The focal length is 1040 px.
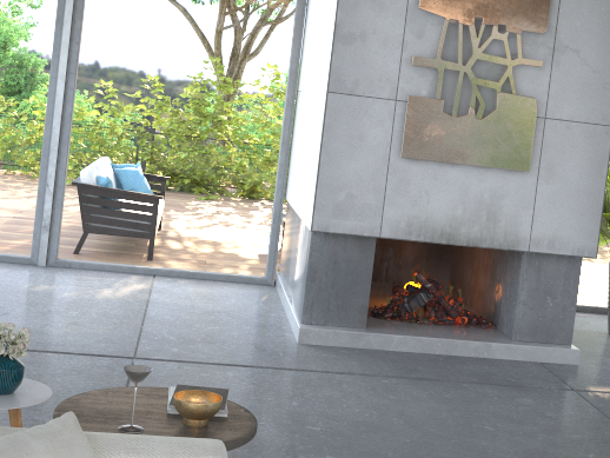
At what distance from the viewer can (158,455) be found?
3.30 metres

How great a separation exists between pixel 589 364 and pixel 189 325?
9.35ft

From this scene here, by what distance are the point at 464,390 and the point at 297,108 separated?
3371mm

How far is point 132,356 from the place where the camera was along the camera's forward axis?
6398 millimetres

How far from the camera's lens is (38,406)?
5.28m

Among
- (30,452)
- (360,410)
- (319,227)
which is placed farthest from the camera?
(319,227)

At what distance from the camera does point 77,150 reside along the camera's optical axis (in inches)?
353

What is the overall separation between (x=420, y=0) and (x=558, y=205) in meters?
1.73

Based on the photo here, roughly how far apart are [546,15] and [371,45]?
123 centimetres

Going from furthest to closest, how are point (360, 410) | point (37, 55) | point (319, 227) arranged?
point (37, 55) > point (319, 227) > point (360, 410)

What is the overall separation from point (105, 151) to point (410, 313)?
306 centimetres

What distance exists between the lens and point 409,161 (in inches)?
278

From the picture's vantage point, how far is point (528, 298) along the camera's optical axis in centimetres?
742

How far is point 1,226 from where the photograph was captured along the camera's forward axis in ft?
29.5

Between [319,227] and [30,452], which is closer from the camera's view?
[30,452]

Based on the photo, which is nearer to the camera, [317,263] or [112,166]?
[317,263]

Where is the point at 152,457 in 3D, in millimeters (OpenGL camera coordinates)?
(-462, -694, -3294)

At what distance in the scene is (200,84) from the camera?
8987 millimetres

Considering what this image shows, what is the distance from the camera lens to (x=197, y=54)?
8.95 meters

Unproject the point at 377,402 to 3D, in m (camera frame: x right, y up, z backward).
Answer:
(0.41, -0.97, -5.95)

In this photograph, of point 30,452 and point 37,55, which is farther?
point 37,55

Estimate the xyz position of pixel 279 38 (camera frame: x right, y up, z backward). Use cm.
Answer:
(-22, 165, -899)

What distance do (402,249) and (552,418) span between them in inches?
137
